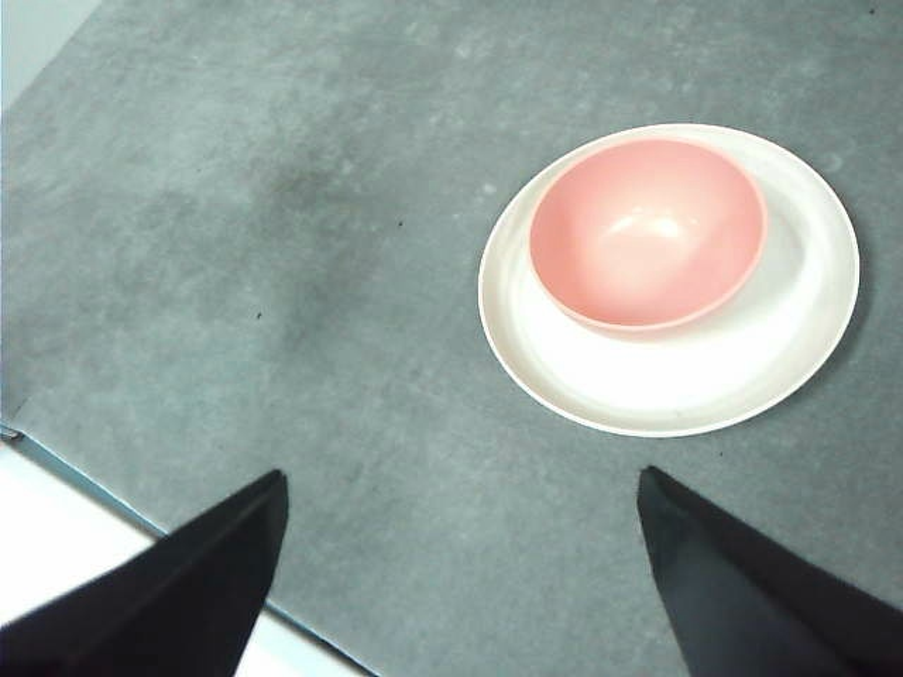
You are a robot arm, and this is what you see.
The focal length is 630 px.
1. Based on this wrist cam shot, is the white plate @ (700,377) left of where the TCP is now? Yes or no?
No
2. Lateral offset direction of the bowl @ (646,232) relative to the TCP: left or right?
Right
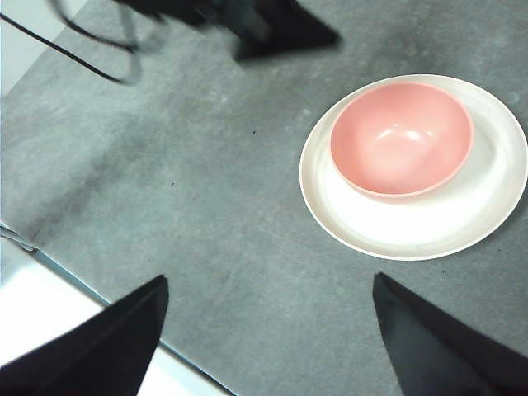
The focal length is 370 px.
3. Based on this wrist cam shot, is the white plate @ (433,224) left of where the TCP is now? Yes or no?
No
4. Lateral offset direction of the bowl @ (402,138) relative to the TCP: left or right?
Right
